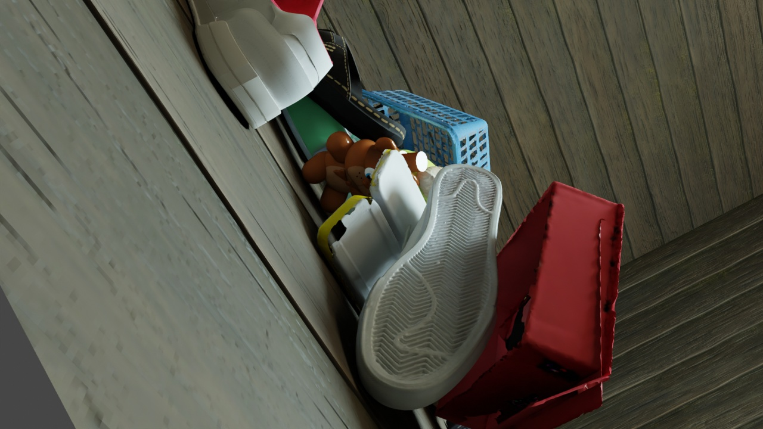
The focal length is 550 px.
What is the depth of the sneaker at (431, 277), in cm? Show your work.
Edges: (501, 183), (375, 400)
True span across the line of sight ≈ 19.7 cm
Span in the image = √((501 - 375)² + (400 - 183)²) = 251 px
Depth = focal length · true span / span in the image = 550 · 19.7 / 251 = 43.2 cm
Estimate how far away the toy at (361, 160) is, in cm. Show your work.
Edges: (320, 202), (426, 154)
True span across the line of sight ≈ 11.8 cm
Span in the image = √((426 - 320)² + (202 - 154)²) = 116 px
Depth = focal length · true span / span in the image = 550 · 11.8 / 116 = 55.9 cm
